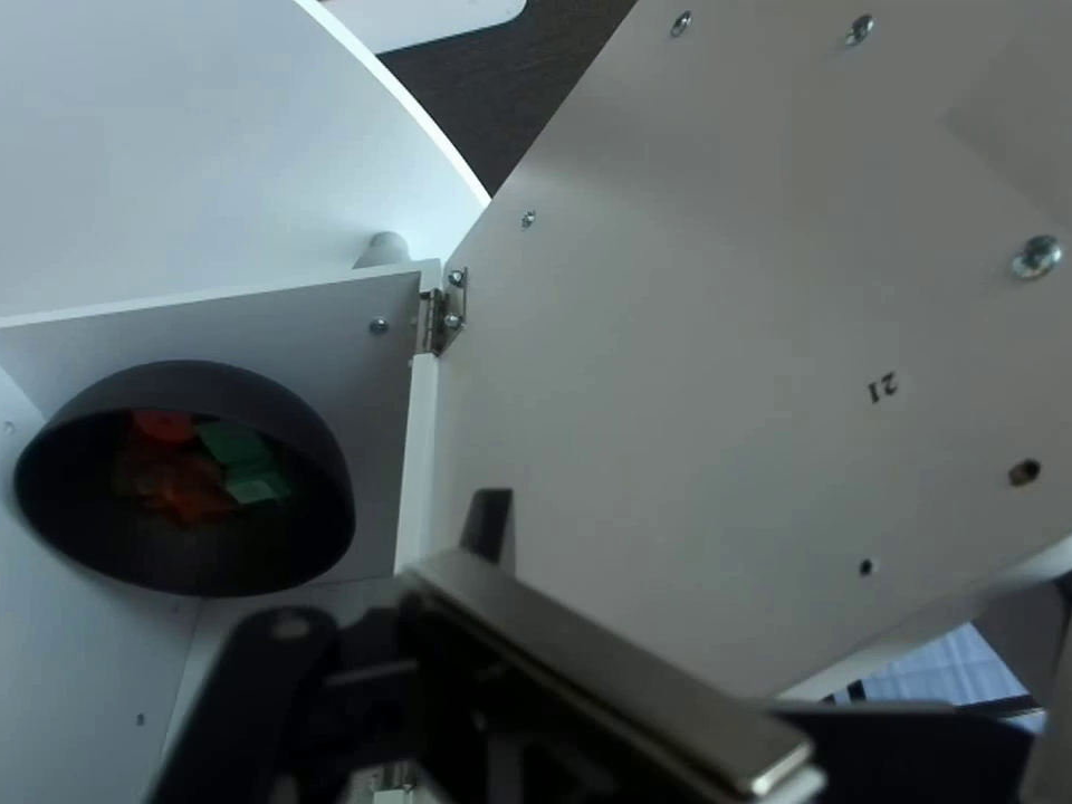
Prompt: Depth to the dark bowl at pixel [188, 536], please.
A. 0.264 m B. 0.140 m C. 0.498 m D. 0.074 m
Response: C

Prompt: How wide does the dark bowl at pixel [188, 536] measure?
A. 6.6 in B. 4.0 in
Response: A

